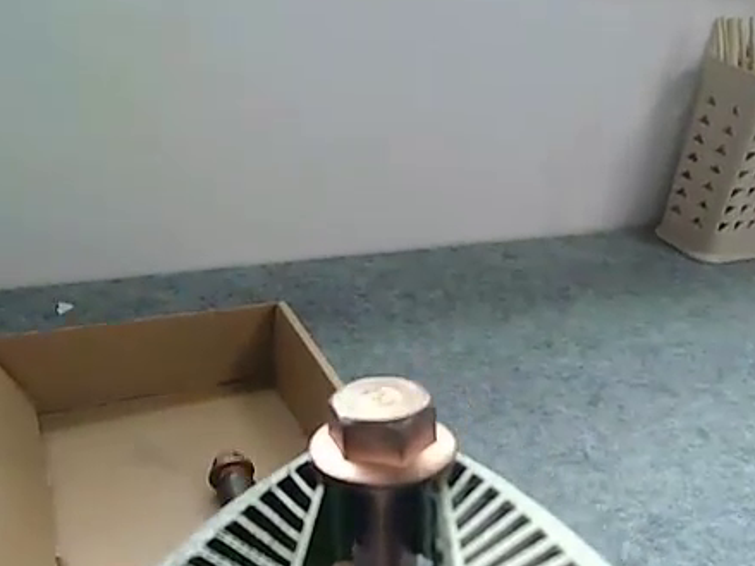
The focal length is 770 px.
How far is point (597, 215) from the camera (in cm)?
67.5
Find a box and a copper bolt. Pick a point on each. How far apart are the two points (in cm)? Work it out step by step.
Box: pixel (97, 425), depth ~ 37.9 cm
Copper bolt: pixel (231, 475), depth ~ 34.4 cm
Offset in the image plane ~ 7.5 cm
Depth offset = 37.9 - 34.4 = 3.5 cm
Straight-line distance = sqrt(offset in the image plane**2 + depth offset**2) = sqrt(7.5**2 + 3.5**2) = 8.3 cm
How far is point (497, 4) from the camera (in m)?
0.523
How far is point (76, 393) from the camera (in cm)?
38.1
